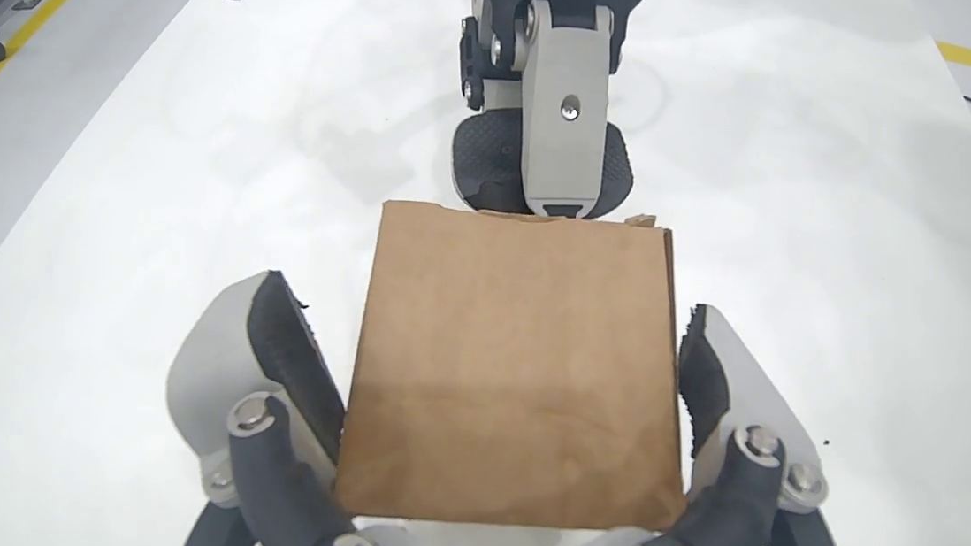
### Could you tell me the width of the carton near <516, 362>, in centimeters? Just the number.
8.0

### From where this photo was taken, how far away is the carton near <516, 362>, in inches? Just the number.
4.1

